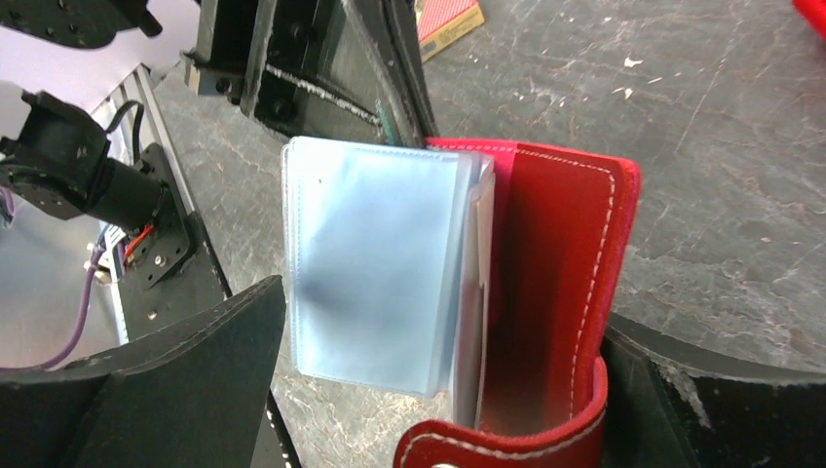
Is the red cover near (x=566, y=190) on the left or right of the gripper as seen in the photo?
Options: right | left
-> right
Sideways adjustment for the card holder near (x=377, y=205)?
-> 0.9 centimeters left
